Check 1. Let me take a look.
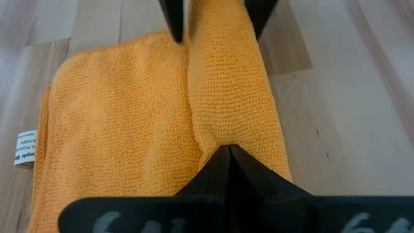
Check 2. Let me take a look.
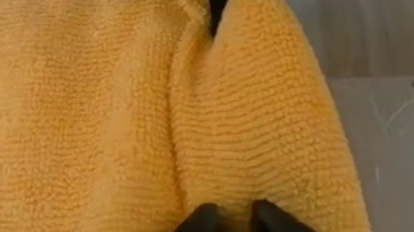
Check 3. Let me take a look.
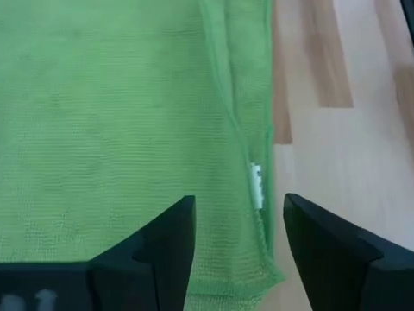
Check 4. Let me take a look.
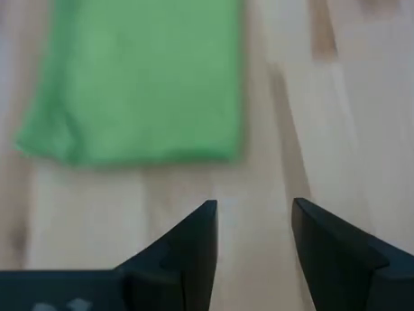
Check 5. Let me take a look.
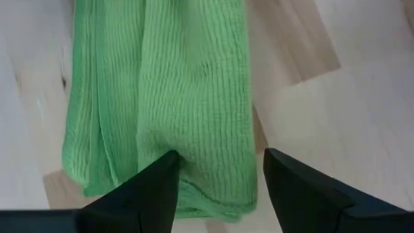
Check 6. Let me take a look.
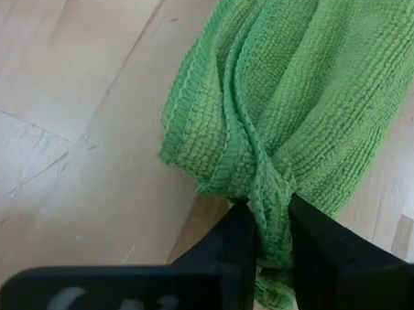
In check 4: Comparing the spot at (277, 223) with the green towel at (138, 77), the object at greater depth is the green towel at (138, 77).
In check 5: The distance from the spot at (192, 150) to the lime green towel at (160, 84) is 3.4 centimetres.
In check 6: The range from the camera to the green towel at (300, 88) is 11.1 centimetres.
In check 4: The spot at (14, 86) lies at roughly 25.2 centimetres from the camera.
